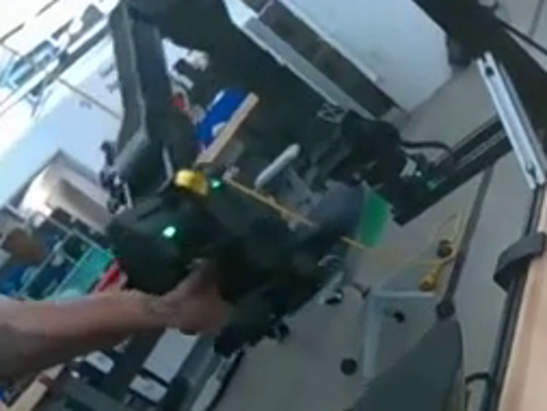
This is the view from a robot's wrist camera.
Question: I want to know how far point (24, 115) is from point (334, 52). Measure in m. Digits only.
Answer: 1.814

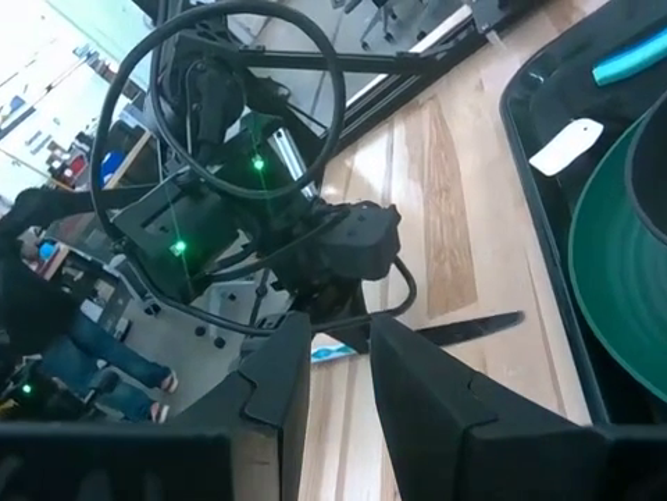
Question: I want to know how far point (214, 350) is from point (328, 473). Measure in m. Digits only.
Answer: 2.336

